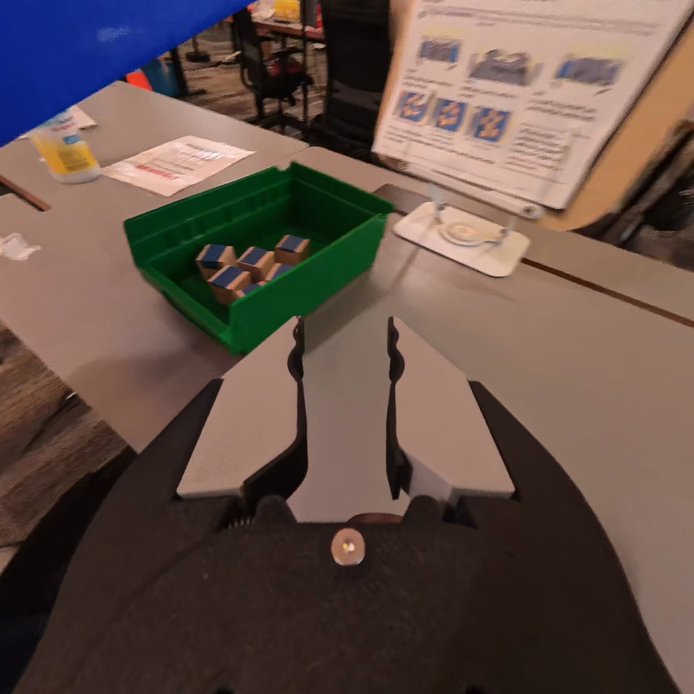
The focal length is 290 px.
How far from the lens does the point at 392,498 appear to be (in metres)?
0.273

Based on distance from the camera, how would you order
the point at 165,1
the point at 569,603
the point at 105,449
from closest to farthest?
the point at 569,603, the point at 165,1, the point at 105,449

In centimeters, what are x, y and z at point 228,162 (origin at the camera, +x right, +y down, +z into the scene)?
(-28.7, -44.6, 70.4)

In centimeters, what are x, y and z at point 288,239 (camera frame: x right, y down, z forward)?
(-8.9, -16.5, 44.7)

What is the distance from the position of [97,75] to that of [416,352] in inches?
10.64

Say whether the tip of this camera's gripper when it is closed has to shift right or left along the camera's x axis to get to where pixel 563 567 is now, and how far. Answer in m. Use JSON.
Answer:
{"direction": "right", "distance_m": 0.038}

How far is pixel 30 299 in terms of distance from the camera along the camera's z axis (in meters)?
0.401

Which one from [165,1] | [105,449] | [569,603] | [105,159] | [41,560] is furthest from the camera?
[105,449]

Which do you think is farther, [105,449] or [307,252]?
[105,449]

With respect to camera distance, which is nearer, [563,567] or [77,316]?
[563,567]

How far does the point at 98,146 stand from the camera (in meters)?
0.720

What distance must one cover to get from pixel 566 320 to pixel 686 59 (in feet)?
0.927

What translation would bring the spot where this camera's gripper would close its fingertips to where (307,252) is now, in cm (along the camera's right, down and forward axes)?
(-6.3, -13.4, 30.8)

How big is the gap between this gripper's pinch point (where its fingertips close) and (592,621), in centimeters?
12.8

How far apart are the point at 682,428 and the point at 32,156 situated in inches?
50.12

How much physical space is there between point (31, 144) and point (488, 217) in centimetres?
109.1

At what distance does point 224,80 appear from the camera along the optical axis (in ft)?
13.396

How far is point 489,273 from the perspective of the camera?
1.607ft

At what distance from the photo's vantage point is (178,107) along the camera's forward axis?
36.71 inches

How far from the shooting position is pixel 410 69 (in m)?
0.403

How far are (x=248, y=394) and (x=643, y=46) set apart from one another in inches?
19.08

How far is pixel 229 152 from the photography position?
2.444 ft

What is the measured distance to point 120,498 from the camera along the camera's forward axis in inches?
2.37

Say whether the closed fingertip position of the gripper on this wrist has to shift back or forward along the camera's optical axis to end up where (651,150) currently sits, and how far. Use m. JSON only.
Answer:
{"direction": "forward", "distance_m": 0.156}

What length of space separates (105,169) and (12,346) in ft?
3.749

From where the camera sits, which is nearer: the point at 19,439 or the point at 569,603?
the point at 569,603

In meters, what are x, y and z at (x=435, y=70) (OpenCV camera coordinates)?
(0.118, -0.367, 0.386)
